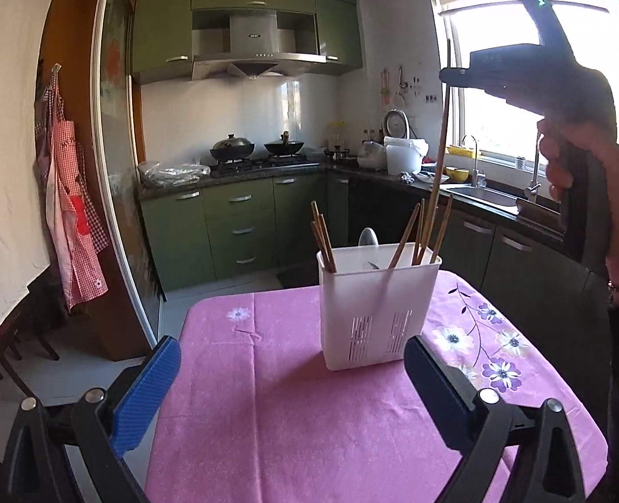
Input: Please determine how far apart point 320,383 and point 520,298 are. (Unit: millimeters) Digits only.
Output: 843
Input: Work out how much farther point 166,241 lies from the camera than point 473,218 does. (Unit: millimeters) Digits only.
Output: 696
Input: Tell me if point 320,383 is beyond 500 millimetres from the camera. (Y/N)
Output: N.
